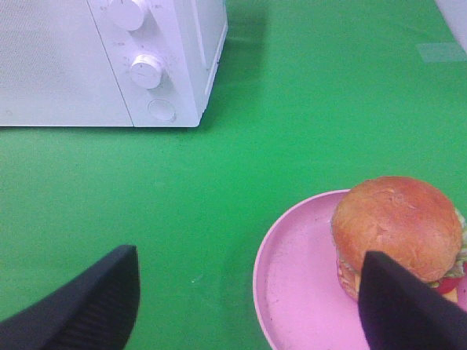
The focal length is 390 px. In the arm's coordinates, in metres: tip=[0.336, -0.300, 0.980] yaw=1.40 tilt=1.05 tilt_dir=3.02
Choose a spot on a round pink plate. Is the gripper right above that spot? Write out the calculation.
Round pink plate: at (302, 291)
Going straight down, the gripper lands: below the picture
Error right in the picture ~ 0.035 m
Error up in the picture ~ 0.094 m
Picture right, in the arm's axes = (cos(yaw), sin(yaw)) = (cos(1.40), sin(1.40)) = (0.170, 0.985)
Picture up, in the arm's axes = (-sin(yaw), cos(yaw)) = (-0.985, 0.170)
Move = error right * picture right + error up * picture up = 0.035 * (0.170, 0.985) + 0.094 * (-0.985, 0.170) = (-0.087, 0.050) m
Target = tip + move = (0.336, -0.300) + (-0.087, 0.050) = (0.249, -0.250) m
Distance to move = sqrt((-0.087)**2 + 0.050**2) = 0.100 m
Lined up (within 0.02 m)? 0.100 >= 0.02, so no
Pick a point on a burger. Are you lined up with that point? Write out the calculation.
Burger: at (396, 227)
Going straight down, the gripper lands: below the picture
Error right in the picture ~ 0.102 m
Error up in the picture ~ 0.102 m
Picture right, in the arm's axes = (cos(yaw), sin(yaw)) = (cos(1.40), sin(1.40)) = (0.170, 0.985)
Picture up, in the arm's axes = (-sin(yaw), cos(yaw)) = (-0.985, 0.170)
Move = error right * picture right + error up * picture up = 0.102 * (0.170, 0.985) + 0.102 * (-0.985, 0.170) = (-0.083, 0.118) m
Target = tip + move = (0.336, -0.300) + (-0.083, 0.118) = (0.253, -0.182) m
Distance to move = sqrt((-0.083)**2 + 0.118**2) = 0.144 m
Lined up (within 0.02 m)? 0.144 >= 0.02, so no
